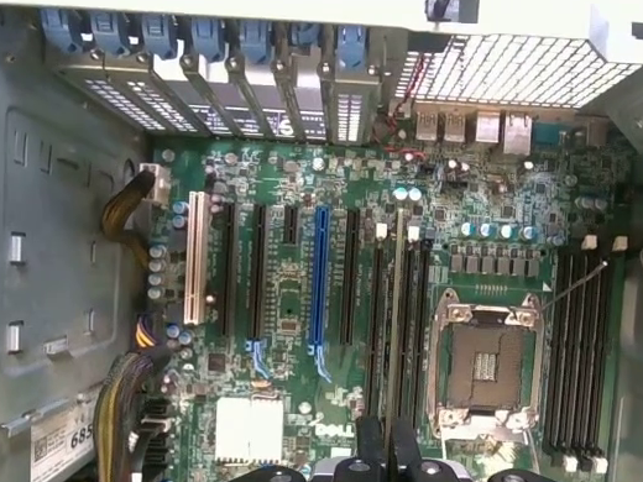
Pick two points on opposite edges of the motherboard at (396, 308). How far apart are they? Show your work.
Actual size ≈ 32.1 cm
Edge pixels: (146, 308), (618, 309)
Size in the image = √((618 − 146)² + (309 − 308)²) = 472 px
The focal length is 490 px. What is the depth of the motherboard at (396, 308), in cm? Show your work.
Depth = focal length × actual size ÷ size in the image = 490 × 32.1 ÷ 472 = 33.3 cm
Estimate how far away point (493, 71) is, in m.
0.241
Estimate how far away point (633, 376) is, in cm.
32.0
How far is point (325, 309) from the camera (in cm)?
32.7
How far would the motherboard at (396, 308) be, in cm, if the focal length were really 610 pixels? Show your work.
Depth = focal length × actual size ÷ size in the image = 610 × 32.1 ÷ 472 = 41.5 cm
